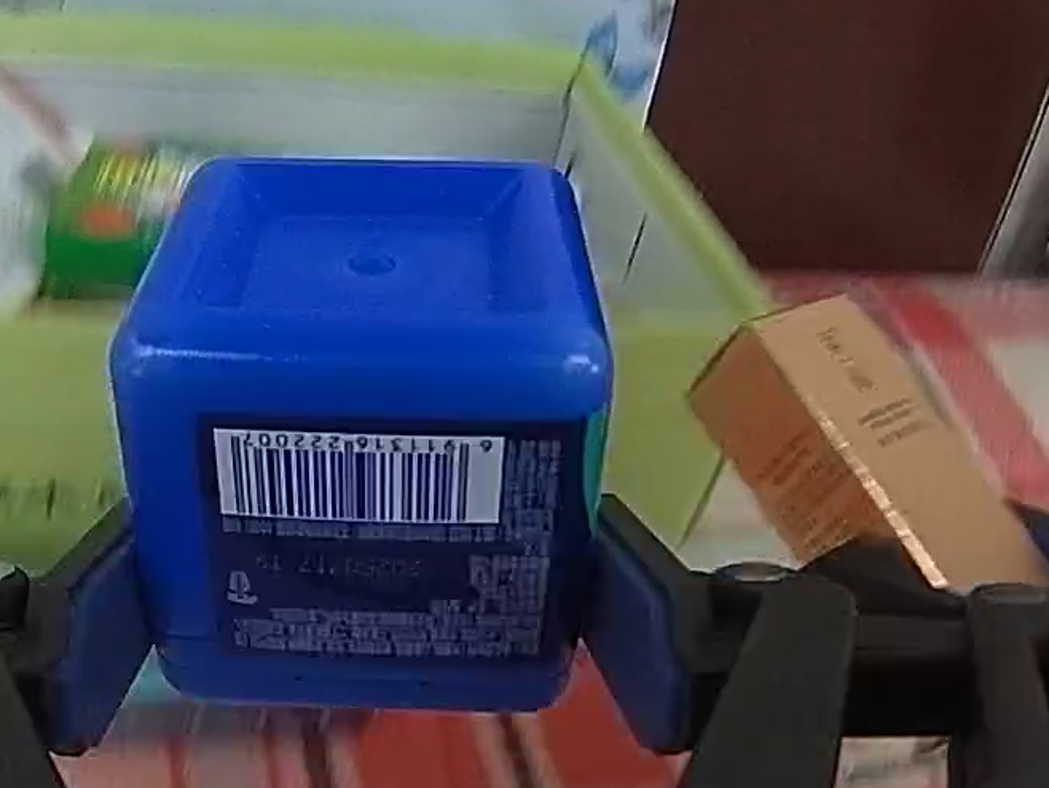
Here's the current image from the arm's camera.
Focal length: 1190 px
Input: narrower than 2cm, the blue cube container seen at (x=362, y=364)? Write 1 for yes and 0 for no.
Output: 0
